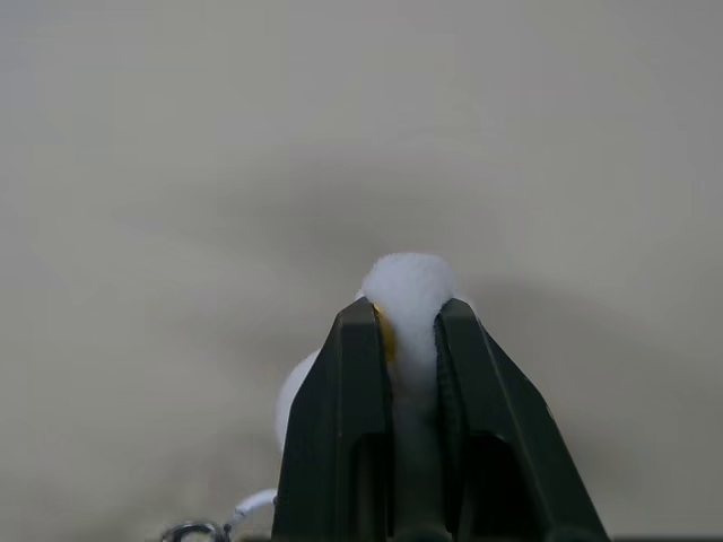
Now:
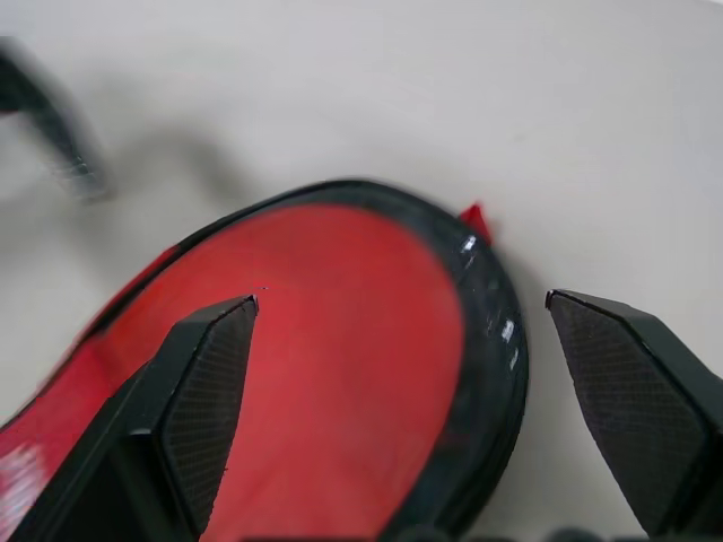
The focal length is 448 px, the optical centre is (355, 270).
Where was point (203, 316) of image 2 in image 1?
on the gripper
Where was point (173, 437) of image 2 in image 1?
on the gripper
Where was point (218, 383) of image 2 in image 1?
on the gripper
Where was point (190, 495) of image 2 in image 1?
on the gripper
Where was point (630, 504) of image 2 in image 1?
on the gripper
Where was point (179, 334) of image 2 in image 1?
on the gripper
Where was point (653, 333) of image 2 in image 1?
on the gripper
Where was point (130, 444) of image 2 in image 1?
on the gripper
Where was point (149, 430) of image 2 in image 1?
on the gripper
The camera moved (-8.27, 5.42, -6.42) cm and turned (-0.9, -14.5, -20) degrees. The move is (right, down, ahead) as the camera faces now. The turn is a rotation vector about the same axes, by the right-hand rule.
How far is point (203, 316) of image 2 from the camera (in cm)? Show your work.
Match in image 1: it moves with the camera, so can't triangulate
Depth: about 8.1 cm
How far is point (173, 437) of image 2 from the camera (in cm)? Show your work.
Match in image 1: it moves with the camera, so can't triangulate
Depth: about 6.1 cm
